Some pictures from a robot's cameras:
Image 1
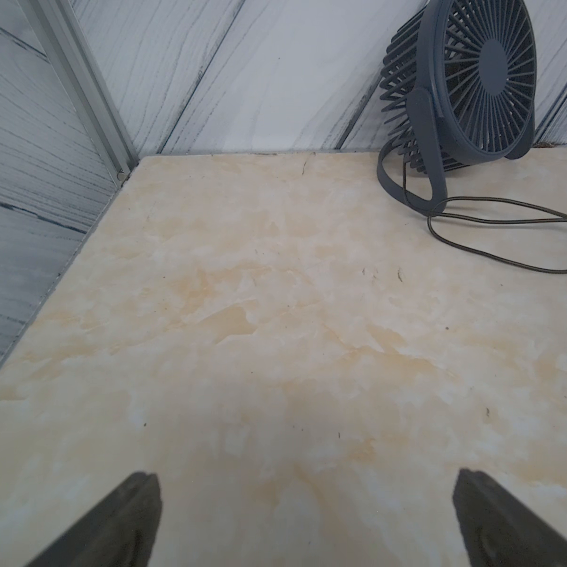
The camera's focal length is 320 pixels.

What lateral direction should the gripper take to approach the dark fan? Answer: Right.
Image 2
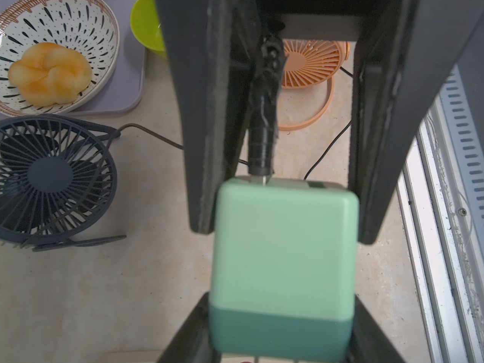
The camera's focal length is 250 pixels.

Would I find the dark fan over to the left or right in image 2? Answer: Left.
